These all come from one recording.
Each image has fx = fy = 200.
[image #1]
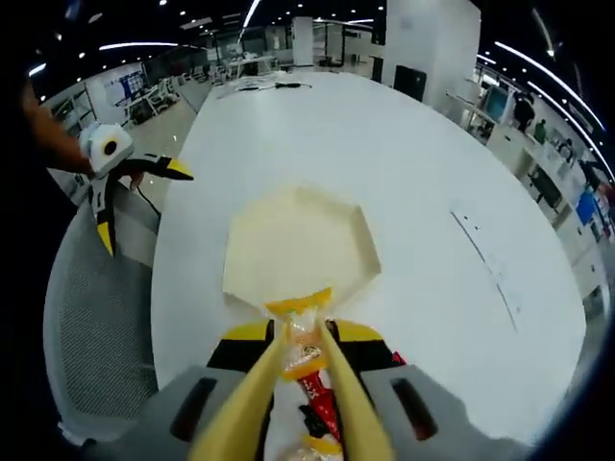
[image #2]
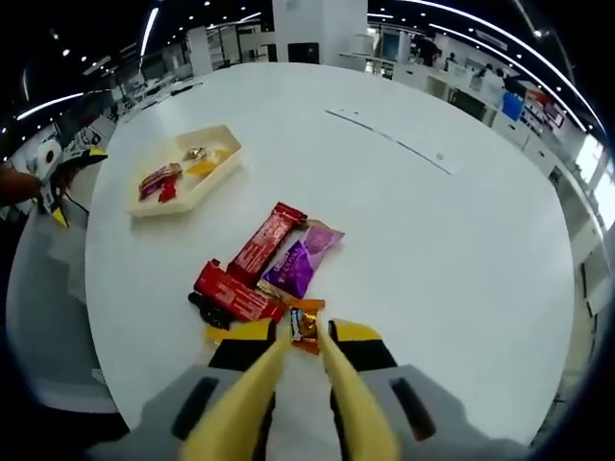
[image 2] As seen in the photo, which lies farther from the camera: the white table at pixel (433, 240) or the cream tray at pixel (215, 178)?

the cream tray

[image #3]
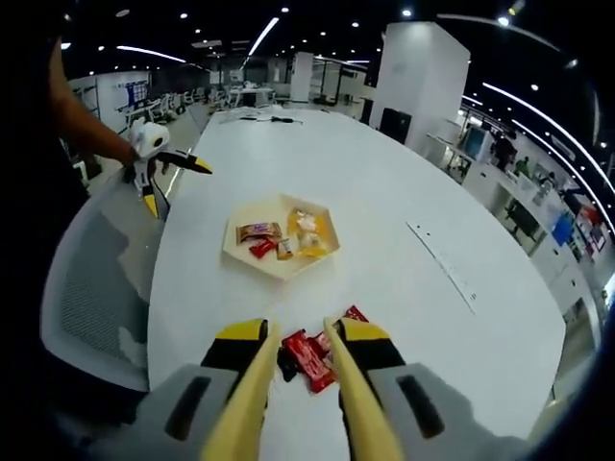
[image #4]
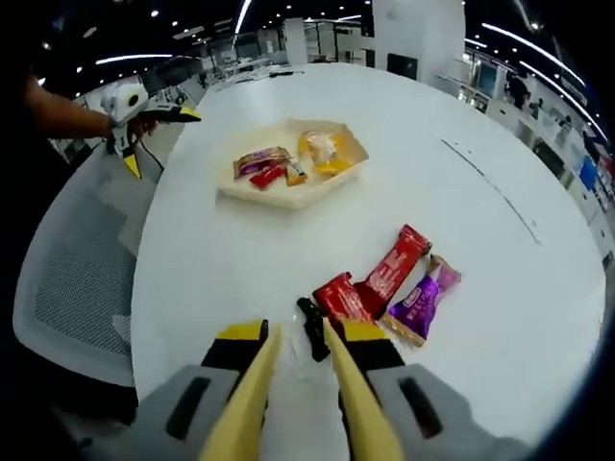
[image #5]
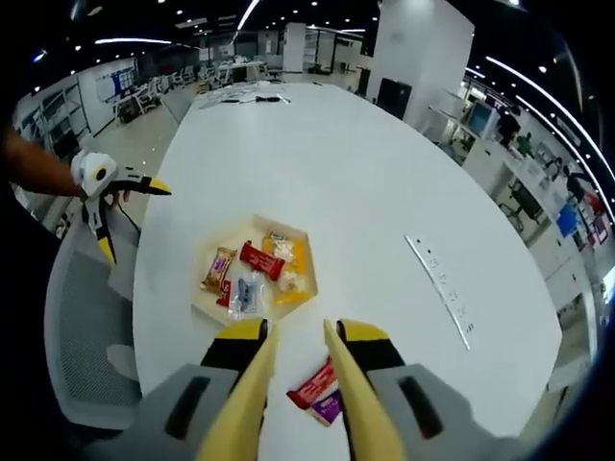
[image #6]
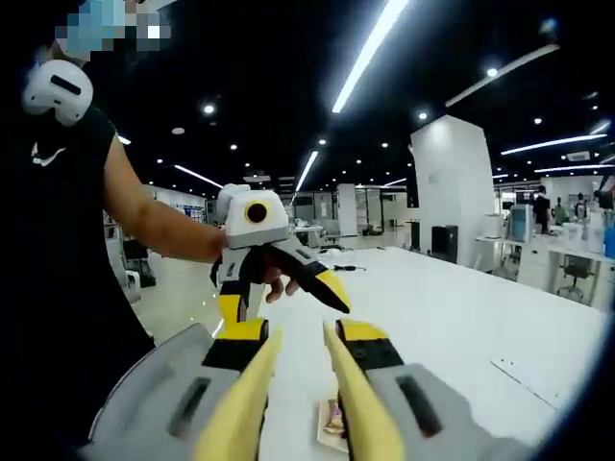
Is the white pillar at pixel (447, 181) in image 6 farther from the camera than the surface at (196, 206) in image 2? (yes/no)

yes

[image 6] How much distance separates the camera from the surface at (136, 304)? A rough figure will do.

2.36m

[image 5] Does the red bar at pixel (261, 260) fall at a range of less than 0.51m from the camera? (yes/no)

yes

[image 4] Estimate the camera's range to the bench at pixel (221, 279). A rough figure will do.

0.19m

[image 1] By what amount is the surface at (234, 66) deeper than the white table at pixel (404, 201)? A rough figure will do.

3.40m

